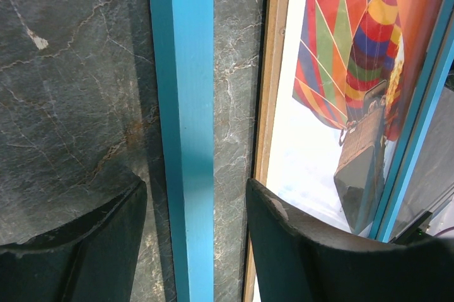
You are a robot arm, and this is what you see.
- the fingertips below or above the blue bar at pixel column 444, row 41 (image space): below
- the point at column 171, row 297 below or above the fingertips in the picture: below
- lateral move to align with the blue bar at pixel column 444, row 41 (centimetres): right by 26
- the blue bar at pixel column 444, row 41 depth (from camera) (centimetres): 28
